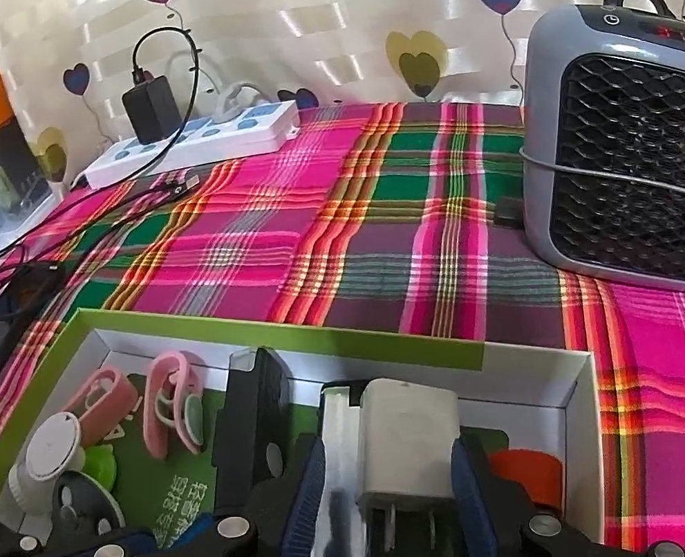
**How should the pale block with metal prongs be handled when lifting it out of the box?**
Grip it gently by the sides of its body and avoid bending the metal prongs.

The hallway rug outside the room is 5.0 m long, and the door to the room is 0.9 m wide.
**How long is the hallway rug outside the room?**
The hallway rug is 5.0 m long.

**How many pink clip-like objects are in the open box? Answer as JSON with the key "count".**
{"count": 2}

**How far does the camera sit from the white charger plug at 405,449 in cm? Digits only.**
12.0

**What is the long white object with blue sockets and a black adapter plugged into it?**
A power strip

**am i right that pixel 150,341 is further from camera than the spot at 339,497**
Yep

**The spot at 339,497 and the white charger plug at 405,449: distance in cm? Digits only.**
2.9

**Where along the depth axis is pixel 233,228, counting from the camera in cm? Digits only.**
27.5

